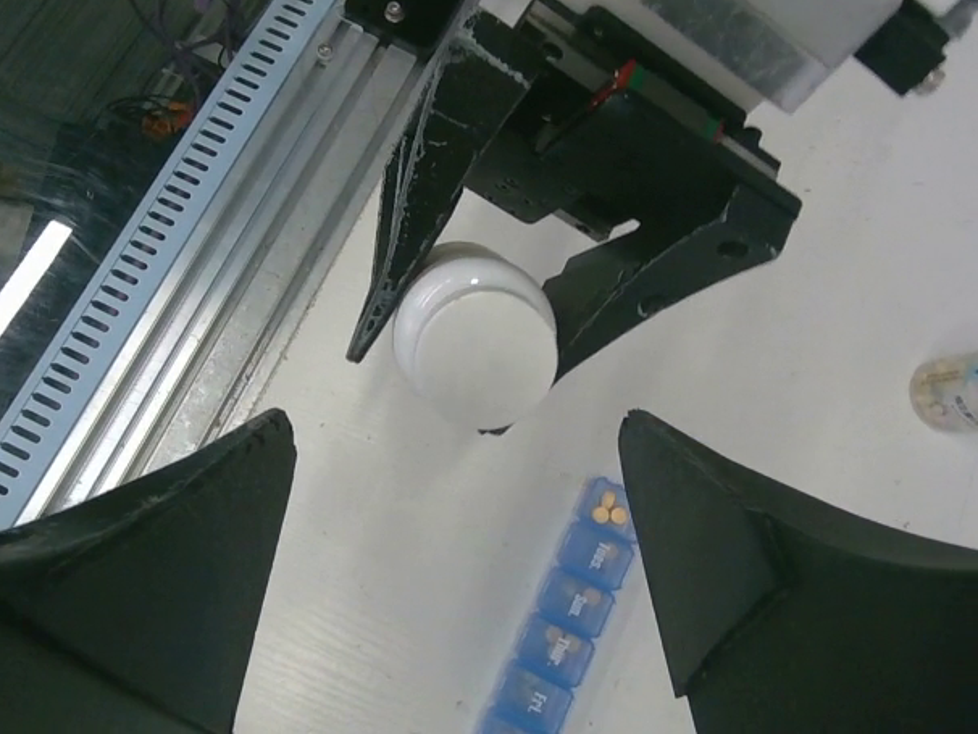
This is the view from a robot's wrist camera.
### Looking at the image, does the white plastic bottle near (943, 386) sit to the right of the end effector?
Yes.

### Given the gripper's current pointing direction, how far ahead of the fingertips is the white plastic bottle near (943, 386), in centimeters? A rough figure will do.
15

